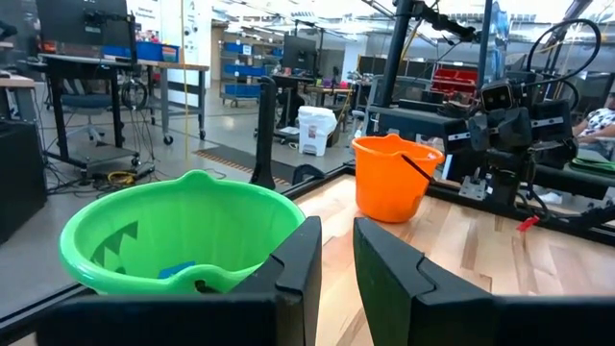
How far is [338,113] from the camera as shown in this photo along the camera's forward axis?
5416 mm

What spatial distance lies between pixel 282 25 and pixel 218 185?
5964 mm

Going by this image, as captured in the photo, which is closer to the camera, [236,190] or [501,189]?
[236,190]

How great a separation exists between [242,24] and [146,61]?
2.902 meters

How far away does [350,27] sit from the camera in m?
5.370

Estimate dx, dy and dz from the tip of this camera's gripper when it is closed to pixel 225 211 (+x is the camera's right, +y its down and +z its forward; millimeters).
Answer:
(-91, 15, 187)

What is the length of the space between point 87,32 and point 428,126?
306.4cm

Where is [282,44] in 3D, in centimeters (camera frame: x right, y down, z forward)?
(-44.8, -215.3, 509.5)

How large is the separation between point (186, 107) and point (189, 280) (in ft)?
14.815

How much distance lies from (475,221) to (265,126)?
2.381m

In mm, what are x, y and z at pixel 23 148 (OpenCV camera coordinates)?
(-1804, -173, 1938)

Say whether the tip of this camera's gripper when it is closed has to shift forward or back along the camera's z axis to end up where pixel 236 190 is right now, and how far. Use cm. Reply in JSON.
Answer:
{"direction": "forward", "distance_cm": 18.4}

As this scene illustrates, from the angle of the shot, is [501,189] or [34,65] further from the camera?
[34,65]

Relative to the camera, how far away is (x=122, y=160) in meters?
3.205

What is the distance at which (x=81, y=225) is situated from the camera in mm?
208

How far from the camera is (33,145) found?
2.057 metres

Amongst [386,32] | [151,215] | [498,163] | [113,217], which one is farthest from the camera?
[386,32]

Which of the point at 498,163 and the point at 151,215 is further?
the point at 498,163

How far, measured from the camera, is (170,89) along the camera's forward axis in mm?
4550

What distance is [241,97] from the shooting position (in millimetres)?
5749

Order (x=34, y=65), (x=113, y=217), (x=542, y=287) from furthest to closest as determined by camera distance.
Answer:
1. (x=34, y=65)
2. (x=542, y=287)
3. (x=113, y=217)

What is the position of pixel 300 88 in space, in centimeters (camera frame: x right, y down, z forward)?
(-17.1, -148.2, 530.5)

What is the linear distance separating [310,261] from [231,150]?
4.277 metres

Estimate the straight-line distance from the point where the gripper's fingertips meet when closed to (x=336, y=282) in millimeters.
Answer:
295

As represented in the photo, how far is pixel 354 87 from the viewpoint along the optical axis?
5097mm

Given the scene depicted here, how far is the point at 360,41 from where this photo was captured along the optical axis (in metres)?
5.361

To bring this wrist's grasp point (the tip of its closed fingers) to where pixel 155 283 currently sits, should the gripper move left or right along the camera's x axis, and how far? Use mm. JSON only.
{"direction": "left", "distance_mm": 90}
